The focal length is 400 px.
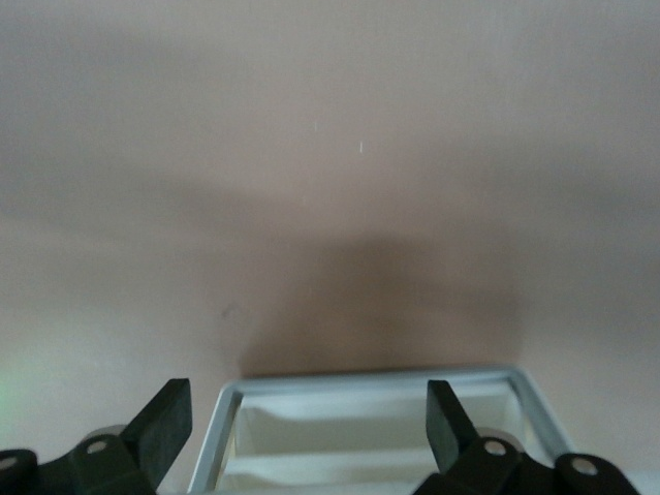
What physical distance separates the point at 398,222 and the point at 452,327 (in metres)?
0.116

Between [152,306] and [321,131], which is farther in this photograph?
[152,306]

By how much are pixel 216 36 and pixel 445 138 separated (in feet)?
0.554

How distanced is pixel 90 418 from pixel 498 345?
0.424 m

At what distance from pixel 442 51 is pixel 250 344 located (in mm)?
286

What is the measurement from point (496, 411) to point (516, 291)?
11.8cm

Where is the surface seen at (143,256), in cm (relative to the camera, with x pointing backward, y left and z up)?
(-33.4, 15.6, -0.8)

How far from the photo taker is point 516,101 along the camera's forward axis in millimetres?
272

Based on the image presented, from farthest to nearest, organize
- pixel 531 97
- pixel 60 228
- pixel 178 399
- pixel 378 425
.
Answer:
pixel 378 425 > pixel 60 228 > pixel 531 97 > pixel 178 399

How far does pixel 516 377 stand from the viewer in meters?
0.360

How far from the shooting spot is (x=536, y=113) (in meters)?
0.274

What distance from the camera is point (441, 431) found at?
0.129 m

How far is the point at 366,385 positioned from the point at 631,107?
30.0 cm

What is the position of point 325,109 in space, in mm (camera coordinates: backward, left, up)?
(-278, 3, 96)

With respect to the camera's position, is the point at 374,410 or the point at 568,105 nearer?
the point at 568,105

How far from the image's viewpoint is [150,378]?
39.5cm

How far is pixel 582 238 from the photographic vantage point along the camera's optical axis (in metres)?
0.314

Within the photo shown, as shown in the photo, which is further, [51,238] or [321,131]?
[51,238]

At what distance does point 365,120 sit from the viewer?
280 millimetres

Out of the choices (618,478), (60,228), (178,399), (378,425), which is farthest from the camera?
(378,425)

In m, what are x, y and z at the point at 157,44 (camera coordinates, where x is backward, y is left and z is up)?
(-0.263, 0.113, 0.133)

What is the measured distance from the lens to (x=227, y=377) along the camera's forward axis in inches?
15.42

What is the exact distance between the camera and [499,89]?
0.881ft
